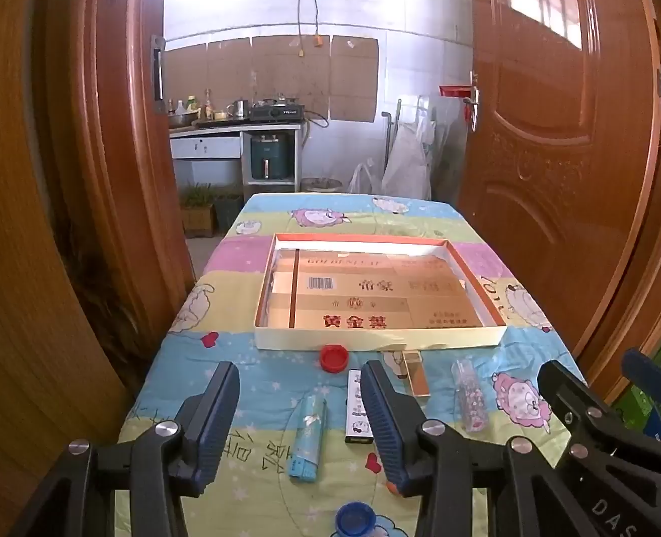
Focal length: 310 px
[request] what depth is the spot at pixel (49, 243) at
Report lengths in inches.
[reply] 6.3 in
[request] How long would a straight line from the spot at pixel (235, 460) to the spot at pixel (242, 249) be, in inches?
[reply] 14.4 in
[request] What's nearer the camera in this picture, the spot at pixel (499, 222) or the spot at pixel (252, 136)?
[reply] the spot at pixel (499, 222)
